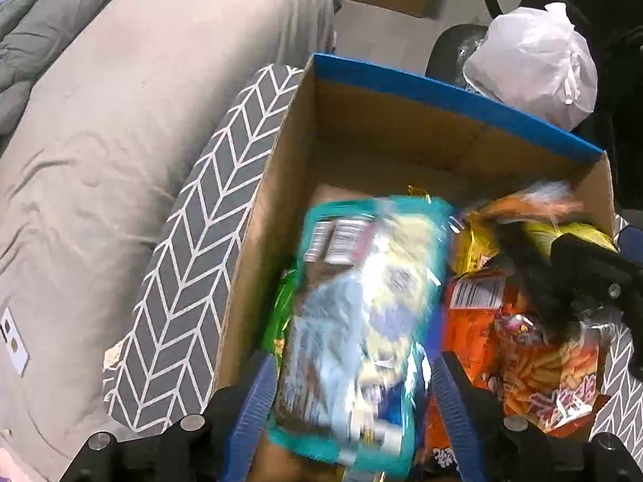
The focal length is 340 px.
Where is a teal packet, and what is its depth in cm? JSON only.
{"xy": [370, 260], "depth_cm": 18.0}
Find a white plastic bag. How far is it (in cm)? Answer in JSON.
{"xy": [532, 62], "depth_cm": 42.3}
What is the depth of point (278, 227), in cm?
21.7
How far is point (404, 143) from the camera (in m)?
0.26
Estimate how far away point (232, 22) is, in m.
0.60
